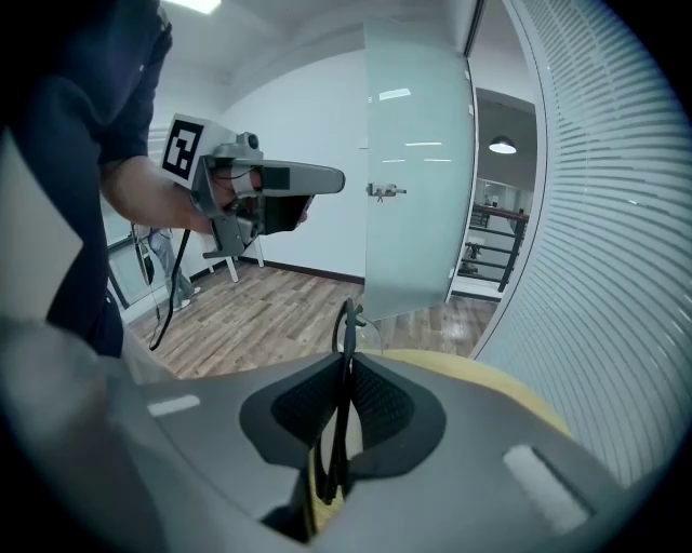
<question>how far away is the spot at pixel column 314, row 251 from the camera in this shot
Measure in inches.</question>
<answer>~74.8 in.</answer>
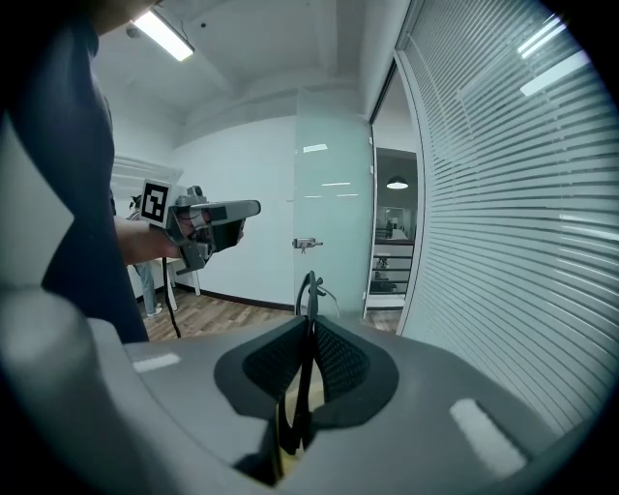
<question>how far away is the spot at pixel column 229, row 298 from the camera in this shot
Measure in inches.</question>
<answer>~74.6 in.</answer>
